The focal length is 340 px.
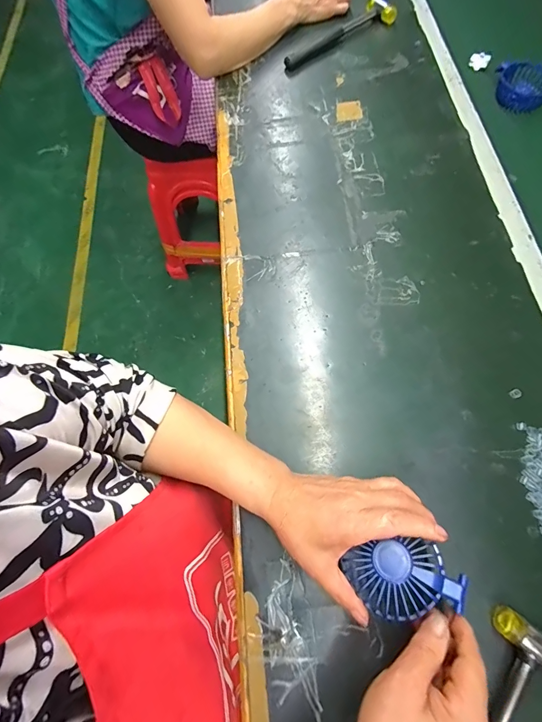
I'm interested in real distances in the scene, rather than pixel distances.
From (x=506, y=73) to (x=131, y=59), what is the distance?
701 millimetres

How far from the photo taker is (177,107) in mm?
733

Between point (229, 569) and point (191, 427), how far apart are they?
16.0 cm

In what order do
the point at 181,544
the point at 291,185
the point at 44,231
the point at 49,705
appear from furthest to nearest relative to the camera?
the point at 44,231 → the point at 291,185 → the point at 181,544 → the point at 49,705

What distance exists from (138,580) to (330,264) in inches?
16.19

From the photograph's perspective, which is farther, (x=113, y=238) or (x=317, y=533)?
(x=113, y=238)

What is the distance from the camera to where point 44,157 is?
4.803ft

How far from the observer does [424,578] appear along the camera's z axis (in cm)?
29.4

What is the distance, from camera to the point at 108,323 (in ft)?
4.044

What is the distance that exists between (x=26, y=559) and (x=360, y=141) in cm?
64.4

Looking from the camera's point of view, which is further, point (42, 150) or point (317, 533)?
point (42, 150)

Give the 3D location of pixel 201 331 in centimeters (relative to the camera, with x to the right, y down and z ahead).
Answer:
(-24.5, -10.8, 121.2)

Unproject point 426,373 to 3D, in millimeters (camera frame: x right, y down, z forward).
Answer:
(188, 15, 418)

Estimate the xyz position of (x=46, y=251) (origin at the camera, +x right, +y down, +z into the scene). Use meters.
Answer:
(-0.916, -0.447, 1.378)

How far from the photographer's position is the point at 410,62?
0.588 meters

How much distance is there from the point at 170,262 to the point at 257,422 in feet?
3.325

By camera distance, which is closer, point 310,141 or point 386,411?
point 386,411

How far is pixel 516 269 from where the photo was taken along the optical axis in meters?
0.450

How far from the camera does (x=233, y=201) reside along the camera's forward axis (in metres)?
0.523

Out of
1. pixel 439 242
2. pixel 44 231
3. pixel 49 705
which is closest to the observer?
pixel 49 705

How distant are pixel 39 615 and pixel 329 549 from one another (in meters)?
0.217

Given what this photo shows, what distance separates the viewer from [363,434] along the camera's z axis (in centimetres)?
40.3

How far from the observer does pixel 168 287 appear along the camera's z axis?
1268mm
